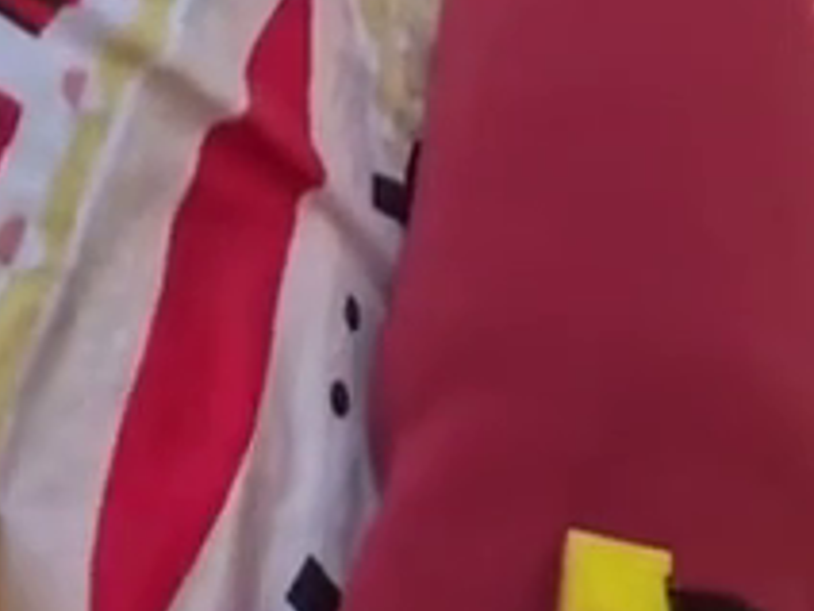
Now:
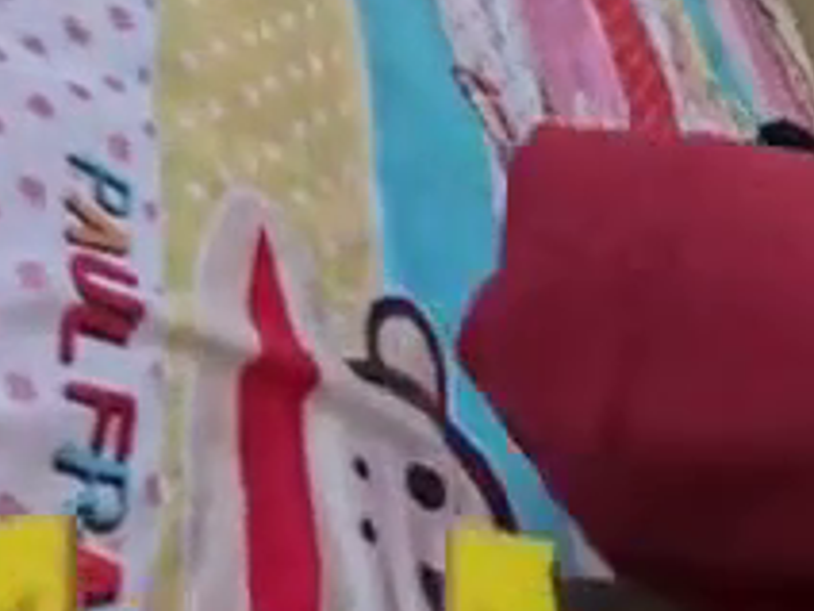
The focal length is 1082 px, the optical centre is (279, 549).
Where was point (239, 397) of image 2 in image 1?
[197, 164]
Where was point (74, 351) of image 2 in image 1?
out of view
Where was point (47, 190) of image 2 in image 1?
out of view
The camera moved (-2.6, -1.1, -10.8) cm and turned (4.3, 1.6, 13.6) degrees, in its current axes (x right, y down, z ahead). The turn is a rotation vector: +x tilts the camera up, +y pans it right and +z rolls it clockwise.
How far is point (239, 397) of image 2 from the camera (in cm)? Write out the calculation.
Match in image 1: (197, 164)
Lens distortion: too large to triangulate
Estimated depth ≈ 32.6 cm
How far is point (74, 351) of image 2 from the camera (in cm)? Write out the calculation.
Match in image 1: out of view, so can't triangulate
Estimated depth ≈ 27.9 cm
